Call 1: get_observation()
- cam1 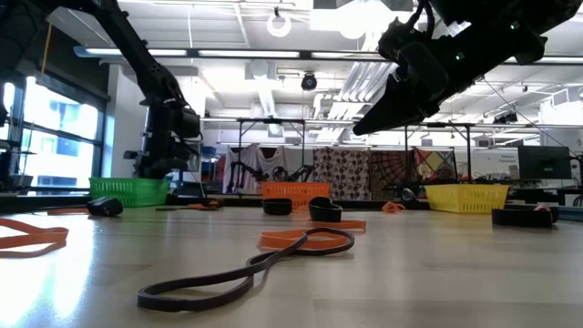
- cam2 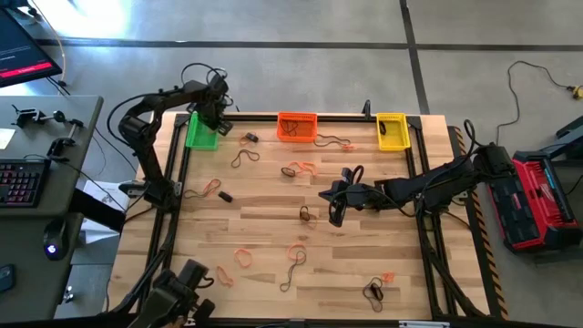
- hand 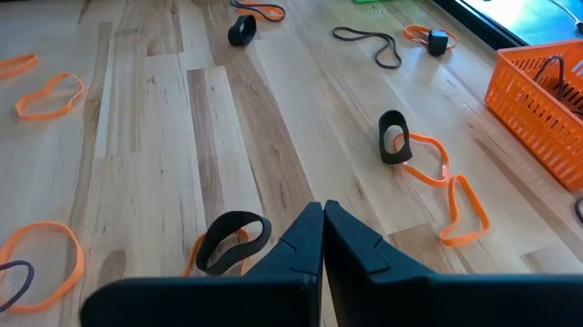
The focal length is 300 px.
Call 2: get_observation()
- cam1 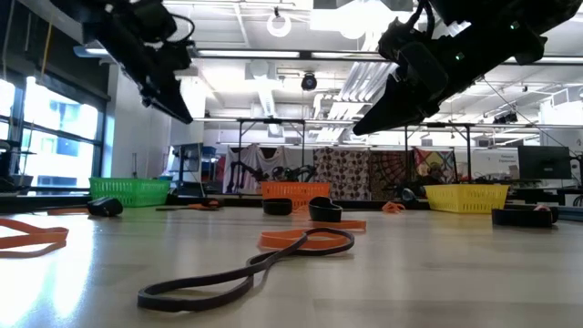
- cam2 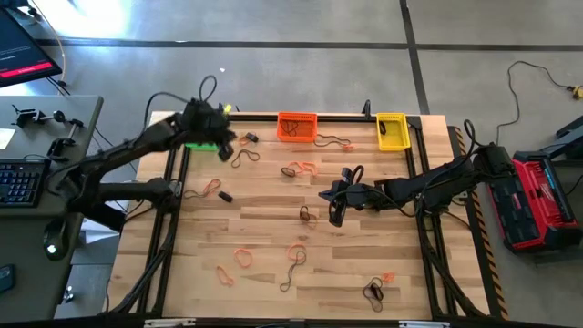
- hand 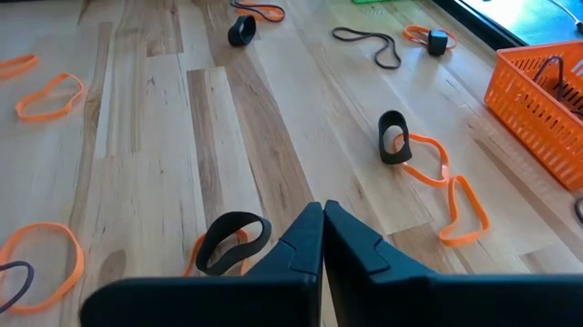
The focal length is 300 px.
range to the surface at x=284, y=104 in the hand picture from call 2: 31.4 cm
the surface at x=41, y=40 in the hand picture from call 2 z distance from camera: 36.5 cm
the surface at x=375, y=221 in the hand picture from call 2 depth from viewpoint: 23.4 cm
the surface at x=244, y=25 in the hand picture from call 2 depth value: 38.1 cm
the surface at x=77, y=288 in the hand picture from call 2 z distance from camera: 19.3 cm
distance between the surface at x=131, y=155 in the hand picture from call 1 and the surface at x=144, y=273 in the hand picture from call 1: 11.2 cm
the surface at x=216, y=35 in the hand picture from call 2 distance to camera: 39.2 cm
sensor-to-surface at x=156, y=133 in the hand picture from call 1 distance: 27.9 cm
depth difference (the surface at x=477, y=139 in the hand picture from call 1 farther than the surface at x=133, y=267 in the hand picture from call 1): 9.2 cm
